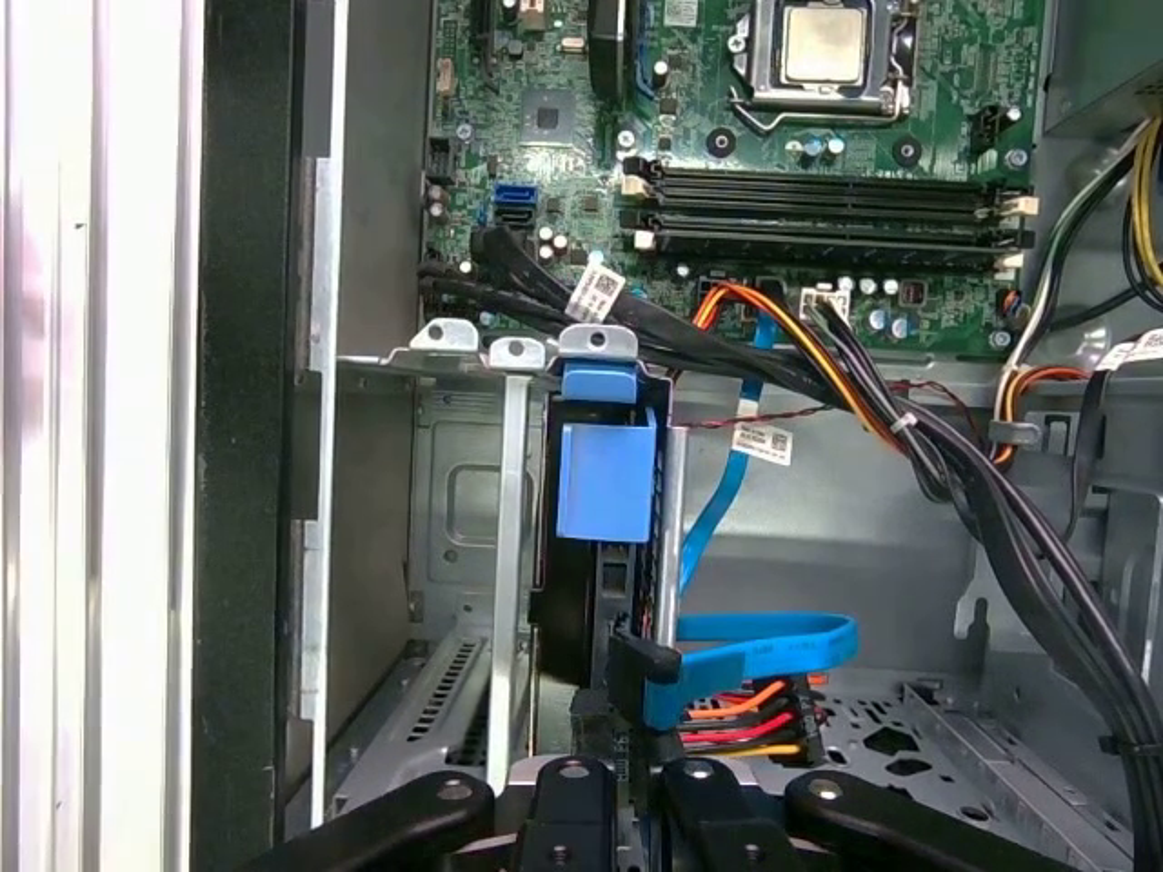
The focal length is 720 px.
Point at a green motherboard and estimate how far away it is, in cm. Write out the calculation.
Position in the image: (518, 109)
Edge pixels: (456, 156), (1026, 179)
Apparent size = √((1026 − 456)² + (179 − 156)²) = 570 px
Real size ≈ 23.4 cm
Distance from the camera = focal length × real size / apparent size = 720 × 23.4 / 570 = 29.6 cm
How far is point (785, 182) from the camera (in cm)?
28.9
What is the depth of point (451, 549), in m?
0.32
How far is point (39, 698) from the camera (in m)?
0.34
